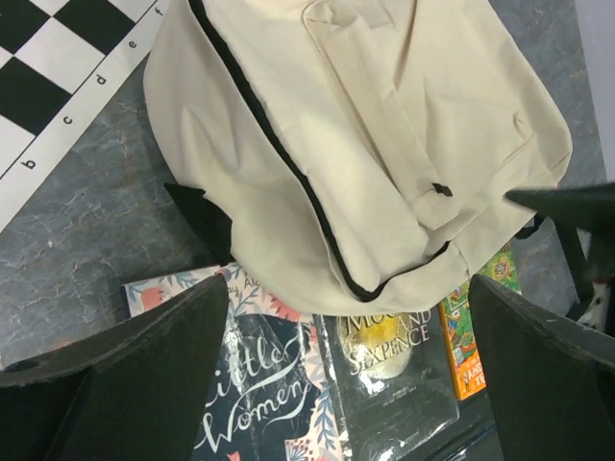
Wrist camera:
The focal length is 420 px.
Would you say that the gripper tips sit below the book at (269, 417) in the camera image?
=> No.
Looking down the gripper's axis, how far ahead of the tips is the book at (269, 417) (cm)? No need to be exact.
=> 1 centimeter ahead.
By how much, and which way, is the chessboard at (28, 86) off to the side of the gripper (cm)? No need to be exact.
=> For the chessboard at (28, 86): 21 centimeters to the left.
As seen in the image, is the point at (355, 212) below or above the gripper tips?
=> In the image, the point at (355, 212) is above the gripper tips.
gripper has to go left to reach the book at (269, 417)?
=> Yes
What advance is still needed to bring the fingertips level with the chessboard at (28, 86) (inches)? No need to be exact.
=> I'd say 6 inches.
